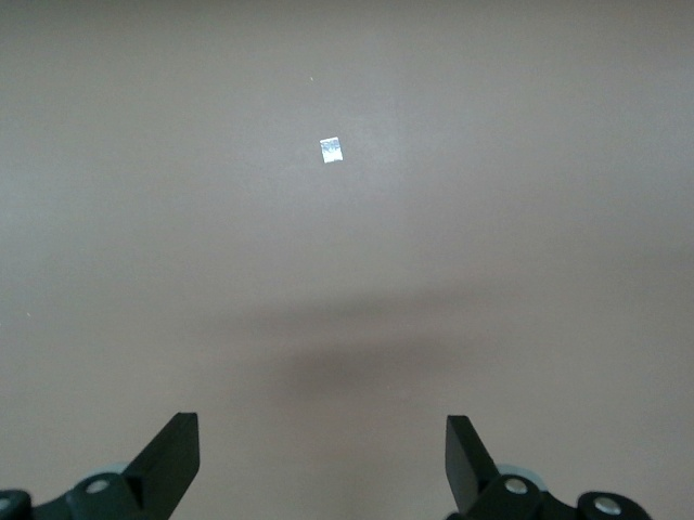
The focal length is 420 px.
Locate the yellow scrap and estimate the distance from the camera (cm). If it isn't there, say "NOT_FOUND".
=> NOT_FOUND
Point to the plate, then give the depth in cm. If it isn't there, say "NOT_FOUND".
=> NOT_FOUND
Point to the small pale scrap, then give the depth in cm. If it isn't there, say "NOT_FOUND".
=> 332,151, 55 centimeters
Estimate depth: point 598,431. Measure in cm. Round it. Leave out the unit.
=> 60
